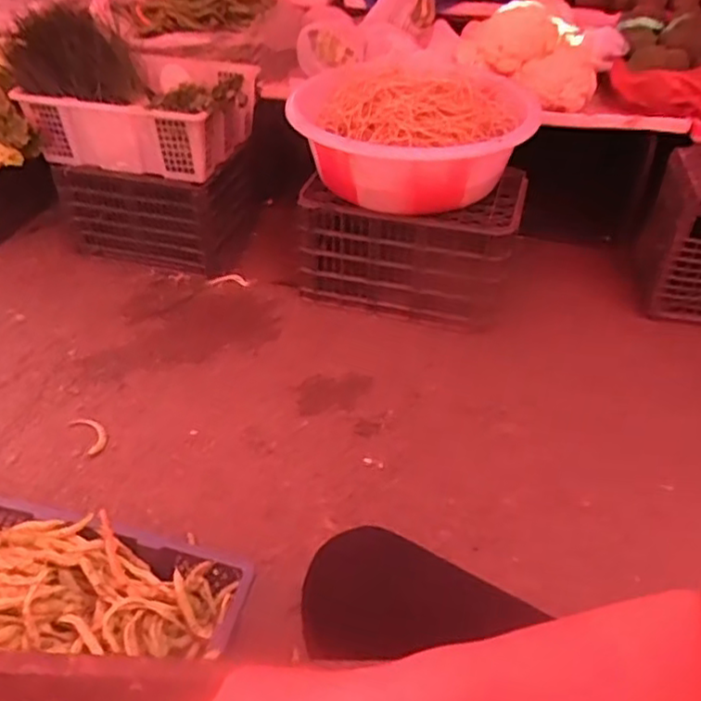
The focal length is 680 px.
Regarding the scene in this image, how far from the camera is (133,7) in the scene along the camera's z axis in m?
1.789

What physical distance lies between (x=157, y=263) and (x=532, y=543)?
1.120 m

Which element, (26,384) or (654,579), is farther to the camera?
(26,384)

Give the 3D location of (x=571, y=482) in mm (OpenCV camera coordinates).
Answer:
(399, 238, 1228)

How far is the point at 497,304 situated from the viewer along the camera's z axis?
4.971 ft

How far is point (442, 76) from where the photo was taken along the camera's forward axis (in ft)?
5.007

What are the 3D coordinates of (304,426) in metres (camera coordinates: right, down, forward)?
(-0.088, 0.145, 1.303)

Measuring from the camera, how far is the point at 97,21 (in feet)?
5.734

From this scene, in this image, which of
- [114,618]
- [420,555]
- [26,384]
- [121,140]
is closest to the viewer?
[420,555]

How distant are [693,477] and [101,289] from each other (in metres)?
1.348

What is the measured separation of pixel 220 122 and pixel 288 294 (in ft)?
1.354

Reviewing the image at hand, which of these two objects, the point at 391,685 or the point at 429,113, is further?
the point at 429,113

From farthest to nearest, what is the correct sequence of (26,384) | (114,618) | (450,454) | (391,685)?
(26,384)
(450,454)
(114,618)
(391,685)

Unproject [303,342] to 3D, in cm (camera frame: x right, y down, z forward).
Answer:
(-10.2, -1.7, 148.8)

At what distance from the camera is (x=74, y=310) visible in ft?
5.251

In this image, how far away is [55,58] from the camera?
62.43 inches

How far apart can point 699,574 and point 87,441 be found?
1.081 meters

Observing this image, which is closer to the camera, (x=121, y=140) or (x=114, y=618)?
(x=114, y=618)

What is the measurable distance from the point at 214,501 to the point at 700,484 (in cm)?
87.0

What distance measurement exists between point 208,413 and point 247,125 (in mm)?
740

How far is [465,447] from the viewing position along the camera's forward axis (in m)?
1.282

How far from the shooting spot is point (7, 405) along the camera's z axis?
1.341 meters

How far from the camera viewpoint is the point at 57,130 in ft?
5.114
